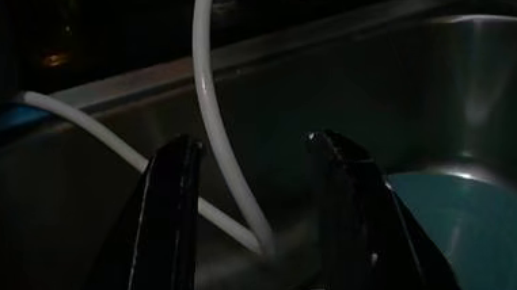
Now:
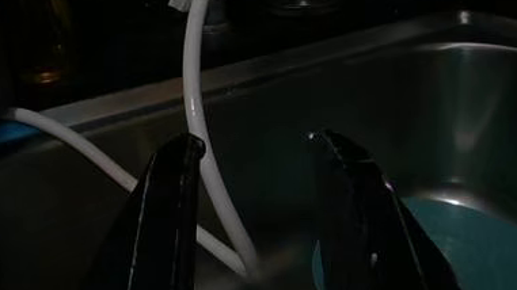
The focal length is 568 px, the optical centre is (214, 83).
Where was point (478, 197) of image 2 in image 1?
[489, 170]
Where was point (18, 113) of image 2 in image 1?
[27, 96]
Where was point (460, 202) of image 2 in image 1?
[472, 176]
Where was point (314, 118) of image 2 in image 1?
[323, 96]
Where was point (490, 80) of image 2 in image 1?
[502, 52]
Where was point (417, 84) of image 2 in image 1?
[427, 58]
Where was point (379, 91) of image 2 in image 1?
[389, 66]
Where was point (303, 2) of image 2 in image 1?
out of view
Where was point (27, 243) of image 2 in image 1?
[42, 225]
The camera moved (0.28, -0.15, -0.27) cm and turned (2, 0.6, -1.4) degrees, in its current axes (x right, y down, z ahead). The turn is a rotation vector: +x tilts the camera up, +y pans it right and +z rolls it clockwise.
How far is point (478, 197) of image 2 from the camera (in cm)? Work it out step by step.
Match in image 1: (489, 170)
Lens distortion: small
Corrected for the turn = (489, 170) rotated by (-2, -0.6, 1.4) degrees = (481, 197)
Parallax in x = 481 - 478 = 3 px, too small to triangulate
Depth: about 56.0 cm
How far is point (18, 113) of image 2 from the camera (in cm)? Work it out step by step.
Match in image 1: (27, 96)
Lens distortion: small
Corrected for the turn = (27, 96) rotated by (-2, -0.6, 1.4) degrees = (20, 111)
Parallax in x = 20 - 18 = 2 px, too small to triangulate
Depth: about 41.4 cm
